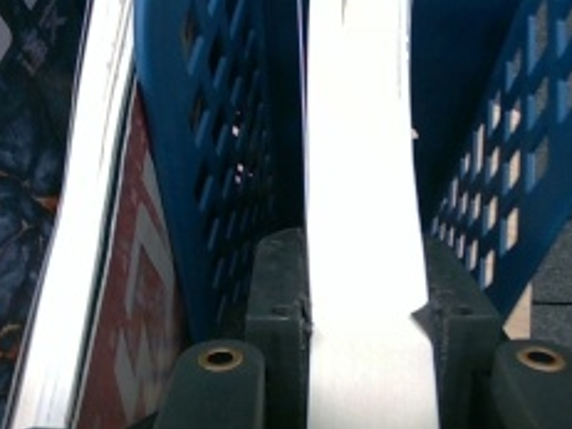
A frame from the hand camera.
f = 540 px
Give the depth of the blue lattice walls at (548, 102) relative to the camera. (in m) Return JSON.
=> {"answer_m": 0.123}
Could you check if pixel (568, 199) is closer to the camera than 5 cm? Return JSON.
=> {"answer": false}
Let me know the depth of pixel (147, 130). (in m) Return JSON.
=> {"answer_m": 0.108}
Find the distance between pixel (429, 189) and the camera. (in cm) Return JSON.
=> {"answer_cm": 26.9}
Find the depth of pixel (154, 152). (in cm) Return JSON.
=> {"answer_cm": 11.3}
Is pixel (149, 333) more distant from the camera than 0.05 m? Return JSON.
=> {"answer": true}
